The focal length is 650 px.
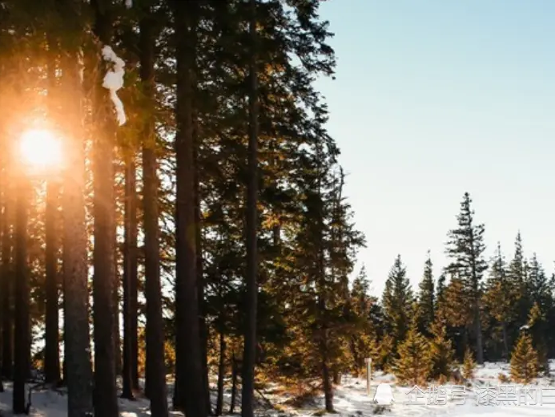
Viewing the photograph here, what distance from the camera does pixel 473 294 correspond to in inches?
2573

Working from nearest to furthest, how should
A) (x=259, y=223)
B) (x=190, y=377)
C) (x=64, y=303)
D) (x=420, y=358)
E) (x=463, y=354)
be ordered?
(x=64, y=303), (x=190, y=377), (x=259, y=223), (x=420, y=358), (x=463, y=354)

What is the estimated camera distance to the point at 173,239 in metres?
20.3

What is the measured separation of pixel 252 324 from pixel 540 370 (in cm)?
4526

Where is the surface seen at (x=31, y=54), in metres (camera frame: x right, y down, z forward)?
(-3.95, -2.47, 10.35)

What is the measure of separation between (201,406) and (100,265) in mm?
4717

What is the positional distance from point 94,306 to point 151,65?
5.58 meters

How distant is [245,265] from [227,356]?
31.1 feet

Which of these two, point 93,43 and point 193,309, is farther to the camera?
point 193,309

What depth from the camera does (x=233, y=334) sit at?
19.2 m

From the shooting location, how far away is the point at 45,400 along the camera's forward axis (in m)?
16.1

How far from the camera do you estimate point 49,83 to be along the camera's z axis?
30.1ft

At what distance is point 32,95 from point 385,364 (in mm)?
46964

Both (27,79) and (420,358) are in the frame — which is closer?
(27,79)

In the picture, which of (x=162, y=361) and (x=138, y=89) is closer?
(x=138, y=89)

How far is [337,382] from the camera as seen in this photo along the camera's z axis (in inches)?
1472

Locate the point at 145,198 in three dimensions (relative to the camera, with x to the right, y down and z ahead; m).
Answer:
(-2.77, -0.21, 13.52)

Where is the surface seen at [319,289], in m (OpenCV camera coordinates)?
(1.61, 3.15, 25.07)

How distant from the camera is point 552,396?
28.3 m

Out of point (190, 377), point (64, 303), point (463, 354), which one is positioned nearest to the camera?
point (64, 303)

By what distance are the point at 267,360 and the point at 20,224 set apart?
1132 centimetres

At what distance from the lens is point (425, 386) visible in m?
38.0

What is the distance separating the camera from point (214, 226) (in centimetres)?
2058
